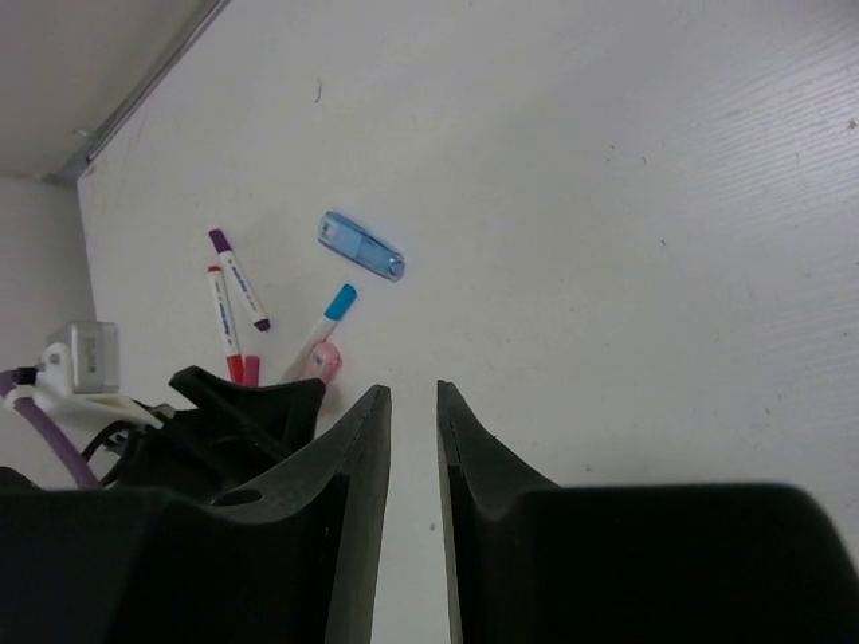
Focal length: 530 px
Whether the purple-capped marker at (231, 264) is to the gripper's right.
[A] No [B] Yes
A
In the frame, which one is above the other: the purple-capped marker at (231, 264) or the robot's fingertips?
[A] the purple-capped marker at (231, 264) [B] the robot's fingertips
A
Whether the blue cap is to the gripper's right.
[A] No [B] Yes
A
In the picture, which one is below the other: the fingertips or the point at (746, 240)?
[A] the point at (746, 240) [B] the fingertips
B
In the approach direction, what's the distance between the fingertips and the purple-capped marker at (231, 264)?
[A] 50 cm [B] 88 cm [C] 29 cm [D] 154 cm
C
